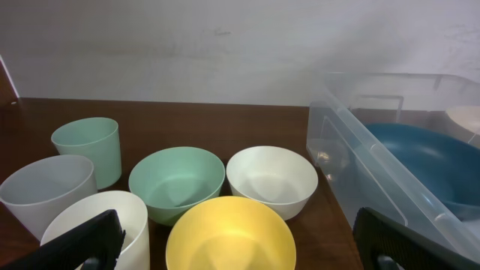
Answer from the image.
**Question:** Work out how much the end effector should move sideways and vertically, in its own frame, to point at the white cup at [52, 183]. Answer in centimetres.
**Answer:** In gripper coordinates, pointing the fingers straight at the white cup at [52, 183] calls for a shift of 21.4 centimetres to the left and 9.7 centimetres down.

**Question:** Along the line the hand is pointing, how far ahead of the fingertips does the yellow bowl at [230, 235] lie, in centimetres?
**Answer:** The yellow bowl at [230, 235]: 13.2 centimetres.

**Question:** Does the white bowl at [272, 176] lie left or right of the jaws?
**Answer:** Looks like right.

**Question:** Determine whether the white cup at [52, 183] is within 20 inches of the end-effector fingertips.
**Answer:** yes

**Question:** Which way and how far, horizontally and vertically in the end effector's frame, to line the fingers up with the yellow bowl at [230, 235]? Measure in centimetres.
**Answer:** To line the gripper up with the yellow bowl at [230, 235] in its own frame, it should move 1.1 centimetres to the left and 15.7 centimetres down.

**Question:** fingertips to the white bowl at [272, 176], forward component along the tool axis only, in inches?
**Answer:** 9.5 inches ahead.

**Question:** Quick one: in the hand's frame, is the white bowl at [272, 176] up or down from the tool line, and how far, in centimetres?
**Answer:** In the tool frame, the vertical correction needed to align with the white bowl at [272, 176] is 15.1 centimetres down.

